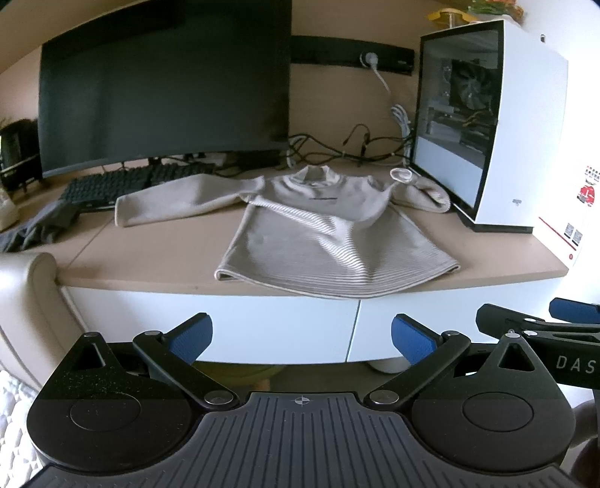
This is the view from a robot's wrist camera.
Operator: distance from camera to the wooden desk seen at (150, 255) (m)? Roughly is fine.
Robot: 0.38m
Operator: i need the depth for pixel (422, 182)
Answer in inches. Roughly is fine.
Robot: 20in
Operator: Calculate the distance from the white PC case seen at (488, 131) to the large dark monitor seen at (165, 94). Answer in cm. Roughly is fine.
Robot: 65cm
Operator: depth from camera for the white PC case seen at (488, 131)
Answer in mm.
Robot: 384mm
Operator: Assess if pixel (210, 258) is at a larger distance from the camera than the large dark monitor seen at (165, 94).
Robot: no
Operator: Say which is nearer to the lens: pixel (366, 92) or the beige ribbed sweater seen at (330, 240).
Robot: the beige ribbed sweater seen at (330, 240)
